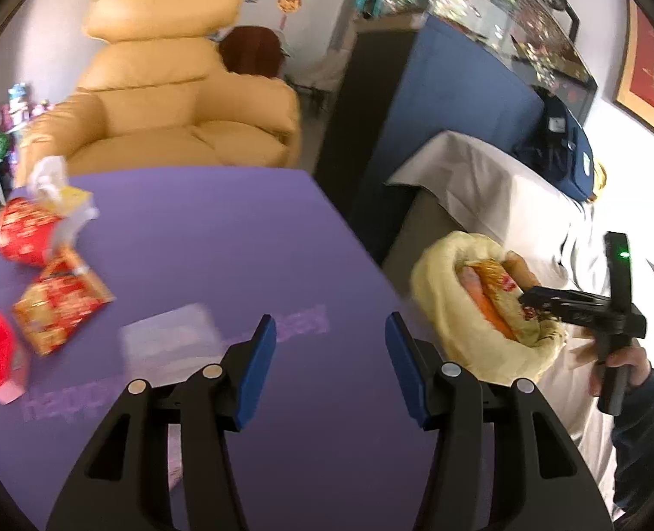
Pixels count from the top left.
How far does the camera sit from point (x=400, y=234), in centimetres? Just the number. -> 78.2
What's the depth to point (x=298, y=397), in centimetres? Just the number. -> 17.4
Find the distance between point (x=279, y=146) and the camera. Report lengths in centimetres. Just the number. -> 56.8
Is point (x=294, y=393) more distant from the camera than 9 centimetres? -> Yes
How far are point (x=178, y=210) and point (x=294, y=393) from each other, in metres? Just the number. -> 0.238
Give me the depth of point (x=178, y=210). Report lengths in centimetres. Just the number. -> 27.2
